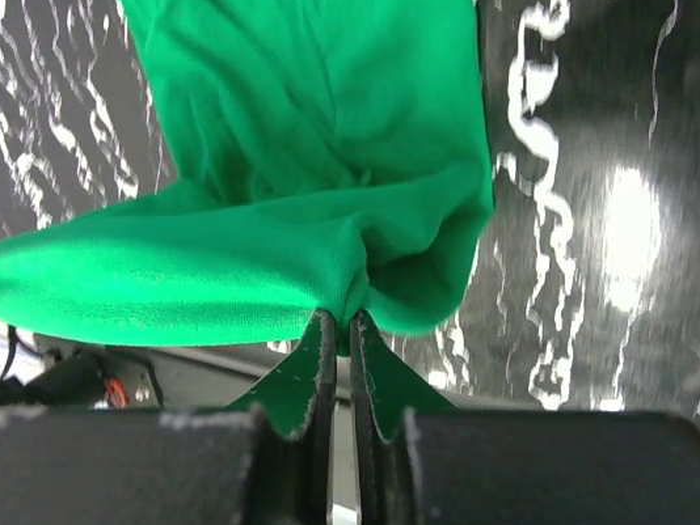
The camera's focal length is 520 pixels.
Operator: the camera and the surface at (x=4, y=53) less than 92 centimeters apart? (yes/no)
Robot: yes
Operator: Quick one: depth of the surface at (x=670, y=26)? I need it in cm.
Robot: 21.7 centimeters
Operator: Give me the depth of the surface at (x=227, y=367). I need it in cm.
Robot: 47.0 centimeters
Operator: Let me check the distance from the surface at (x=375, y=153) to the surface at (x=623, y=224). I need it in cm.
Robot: 13.7 centimeters
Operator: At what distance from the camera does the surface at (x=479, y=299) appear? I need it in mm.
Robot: 317 millimeters
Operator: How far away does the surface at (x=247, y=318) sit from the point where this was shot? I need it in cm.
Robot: 18.3 centimeters
